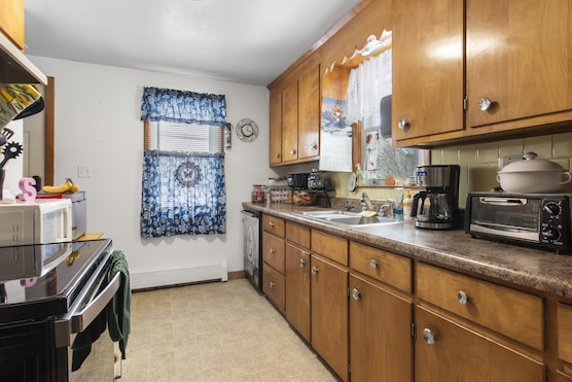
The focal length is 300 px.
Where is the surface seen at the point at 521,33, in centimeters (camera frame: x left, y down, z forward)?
(-84, -56, 103)

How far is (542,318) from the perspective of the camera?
752mm

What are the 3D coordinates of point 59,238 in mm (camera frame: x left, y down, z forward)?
(1222, 253, 1668)

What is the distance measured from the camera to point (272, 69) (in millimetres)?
3153

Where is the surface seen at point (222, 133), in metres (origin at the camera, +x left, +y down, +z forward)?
(0.73, -0.68, 3.50)

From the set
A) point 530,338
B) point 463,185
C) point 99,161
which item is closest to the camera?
point 530,338

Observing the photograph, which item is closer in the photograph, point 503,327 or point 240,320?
point 503,327

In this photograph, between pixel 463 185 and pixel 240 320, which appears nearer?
pixel 463 185

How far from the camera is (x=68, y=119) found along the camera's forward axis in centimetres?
298

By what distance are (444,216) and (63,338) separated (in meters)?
1.47

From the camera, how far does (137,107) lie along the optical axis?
10.5 ft

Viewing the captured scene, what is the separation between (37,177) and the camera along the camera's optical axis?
2.30 metres

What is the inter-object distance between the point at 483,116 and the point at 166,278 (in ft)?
10.5

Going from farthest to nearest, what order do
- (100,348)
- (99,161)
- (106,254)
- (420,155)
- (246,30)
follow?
1. (99,161)
2. (246,30)
3. (420,155)
4. (106,254)
5. (100,348)

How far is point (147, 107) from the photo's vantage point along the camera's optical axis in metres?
3.16

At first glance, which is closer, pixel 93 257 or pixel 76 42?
pixel 93 257

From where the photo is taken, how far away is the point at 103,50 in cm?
274

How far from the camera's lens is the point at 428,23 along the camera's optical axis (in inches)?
54.8

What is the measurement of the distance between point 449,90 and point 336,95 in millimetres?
1308

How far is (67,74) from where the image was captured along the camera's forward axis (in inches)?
116

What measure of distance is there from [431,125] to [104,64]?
3.17 meters

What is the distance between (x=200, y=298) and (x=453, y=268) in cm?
261

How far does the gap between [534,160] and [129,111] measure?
3.38m
